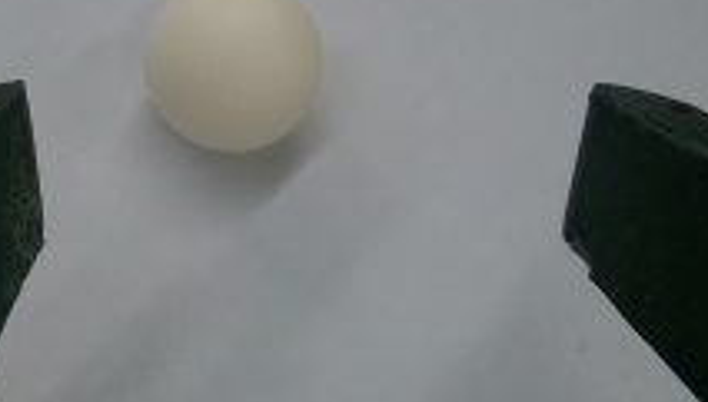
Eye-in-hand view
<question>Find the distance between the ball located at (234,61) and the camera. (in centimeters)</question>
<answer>14</answer>
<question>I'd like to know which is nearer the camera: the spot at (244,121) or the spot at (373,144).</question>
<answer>spot at (244,121)</answer>
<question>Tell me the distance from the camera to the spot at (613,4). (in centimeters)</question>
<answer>22</answer>
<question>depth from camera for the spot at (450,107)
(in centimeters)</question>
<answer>19</answer>
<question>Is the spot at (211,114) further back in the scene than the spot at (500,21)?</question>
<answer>no</answer>
